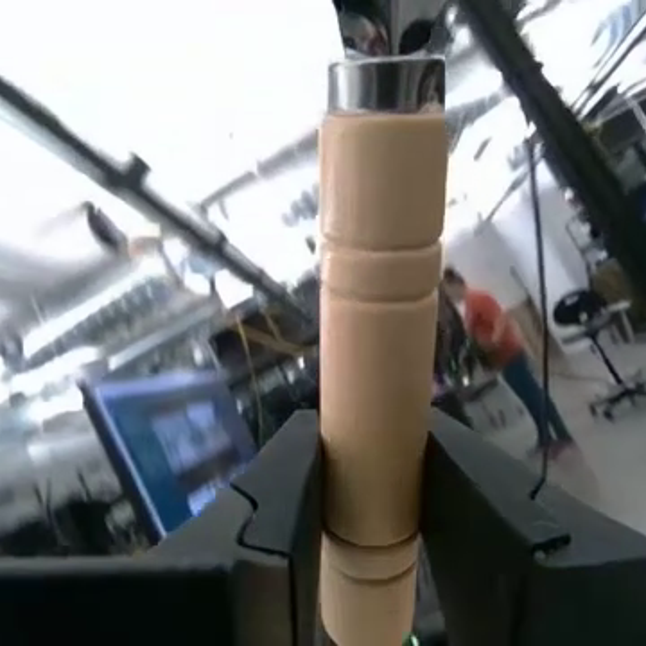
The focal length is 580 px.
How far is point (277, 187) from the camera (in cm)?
415.9
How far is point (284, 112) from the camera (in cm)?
356.6
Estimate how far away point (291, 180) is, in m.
4.131
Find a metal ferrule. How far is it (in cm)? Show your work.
Position in the image: (386, 83)
Opposite edges: (329, 84), (444, 84)
Apparent size = 444 - 329 = 115 px
Actual size ≈ 1.4 cm
Distance from the camera = focal length · actual size / apparent size = 580 · 1.4 / 115 = 7.1 cm
